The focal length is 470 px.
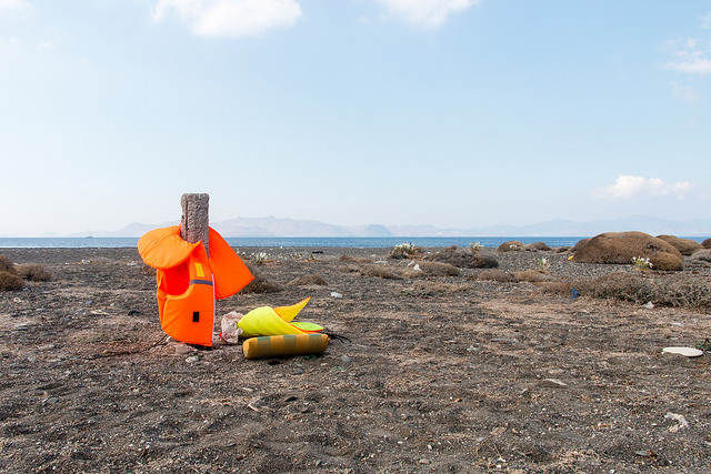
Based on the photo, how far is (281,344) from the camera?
4.56 meters

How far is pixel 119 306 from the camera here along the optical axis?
7379 millimetres

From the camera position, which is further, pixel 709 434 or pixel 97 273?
pixel 97 273

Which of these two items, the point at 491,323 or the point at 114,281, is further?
the point at 114,281

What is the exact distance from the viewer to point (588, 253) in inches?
663

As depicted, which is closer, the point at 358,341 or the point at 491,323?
the point at 358,341

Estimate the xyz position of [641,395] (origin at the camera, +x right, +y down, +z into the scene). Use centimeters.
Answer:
(220, 122, 361)

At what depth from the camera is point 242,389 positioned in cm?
371

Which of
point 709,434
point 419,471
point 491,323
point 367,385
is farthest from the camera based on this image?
point 491,323

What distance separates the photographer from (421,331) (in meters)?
5.98

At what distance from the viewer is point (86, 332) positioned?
18.2 ft

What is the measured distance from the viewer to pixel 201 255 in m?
4.98

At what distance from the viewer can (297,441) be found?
109 inches

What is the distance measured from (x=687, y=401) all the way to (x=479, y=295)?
574 centimetres

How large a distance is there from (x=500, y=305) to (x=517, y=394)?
4.59 meters

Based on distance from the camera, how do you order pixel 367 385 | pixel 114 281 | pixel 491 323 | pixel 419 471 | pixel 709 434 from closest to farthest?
pixel 419 471 < pixel 709 434 < pixel 367 385 < pixel 491 323 < pixel 114 281

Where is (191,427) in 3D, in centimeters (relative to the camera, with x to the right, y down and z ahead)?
(-103, 120, 294)

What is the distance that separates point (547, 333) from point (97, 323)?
5.75 m

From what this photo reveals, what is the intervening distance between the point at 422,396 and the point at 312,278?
696 cm

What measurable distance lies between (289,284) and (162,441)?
24.4 feet

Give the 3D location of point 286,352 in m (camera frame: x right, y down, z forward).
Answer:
(-0.68, 1.13, 4.59)

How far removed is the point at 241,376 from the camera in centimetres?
404

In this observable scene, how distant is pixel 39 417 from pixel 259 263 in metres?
12.3
